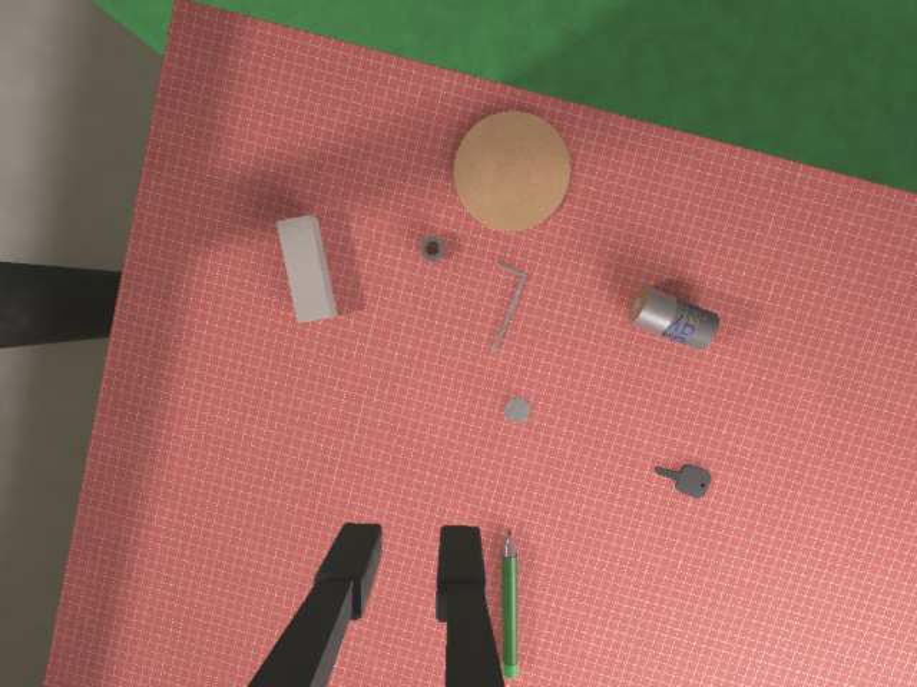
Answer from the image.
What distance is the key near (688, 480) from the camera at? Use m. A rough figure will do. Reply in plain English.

The distance from the camera to the key near (688, 480) is 0.40 m.

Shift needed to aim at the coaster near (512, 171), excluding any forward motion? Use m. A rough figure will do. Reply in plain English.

To face the coaster near (512, 171) head-on, the hand should translate 0.06 m right and 0.18 m up.

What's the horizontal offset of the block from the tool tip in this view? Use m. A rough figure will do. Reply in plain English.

Measured sideways from the fingers, the position of the block is 0.11 m left.

